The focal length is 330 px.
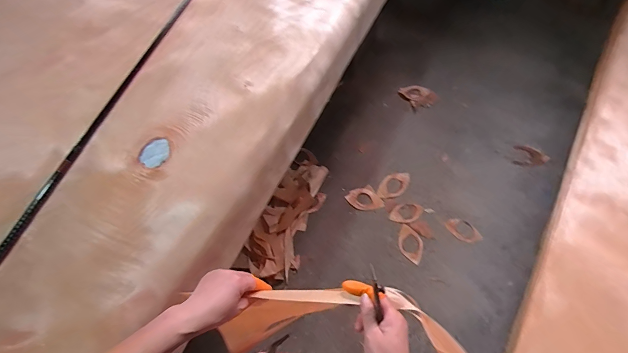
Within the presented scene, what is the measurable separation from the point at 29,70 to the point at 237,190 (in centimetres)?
74.7

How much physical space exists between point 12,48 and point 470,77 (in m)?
1.986

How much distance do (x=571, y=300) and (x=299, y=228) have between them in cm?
96.4

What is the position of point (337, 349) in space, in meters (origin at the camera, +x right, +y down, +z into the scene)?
(0.086, 0.623, 1.191)

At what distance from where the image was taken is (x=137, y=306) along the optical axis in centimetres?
67.4

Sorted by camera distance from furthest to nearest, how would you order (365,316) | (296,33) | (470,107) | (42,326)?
1. (470,107)
2. (296,33)
3. (42,326)
4. (365,316)

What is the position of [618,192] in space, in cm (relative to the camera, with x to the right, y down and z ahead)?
(96.7, 5.2, 104.9)

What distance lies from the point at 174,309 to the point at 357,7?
96.4 centimetres

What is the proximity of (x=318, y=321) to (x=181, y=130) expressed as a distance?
861 mm

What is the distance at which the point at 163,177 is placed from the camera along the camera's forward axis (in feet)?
2.542

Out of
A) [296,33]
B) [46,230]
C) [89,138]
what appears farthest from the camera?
[296,33]

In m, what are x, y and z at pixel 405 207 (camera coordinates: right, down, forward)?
(0.413, 0.140, 1.488)

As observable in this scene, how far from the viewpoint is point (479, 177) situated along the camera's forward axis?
1.570 m

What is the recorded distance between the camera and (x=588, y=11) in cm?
199.4

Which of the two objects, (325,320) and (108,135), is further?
(325,320)

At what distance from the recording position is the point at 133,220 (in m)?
0.730

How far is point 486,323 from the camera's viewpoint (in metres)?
1.243

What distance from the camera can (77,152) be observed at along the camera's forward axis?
80.6 centimetres

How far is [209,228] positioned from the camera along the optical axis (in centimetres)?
74.4

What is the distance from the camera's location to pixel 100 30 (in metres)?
1.027

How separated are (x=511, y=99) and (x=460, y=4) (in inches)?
32.93

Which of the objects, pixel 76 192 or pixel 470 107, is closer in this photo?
pixel 76 192

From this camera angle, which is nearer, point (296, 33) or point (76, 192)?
point (76, 192)
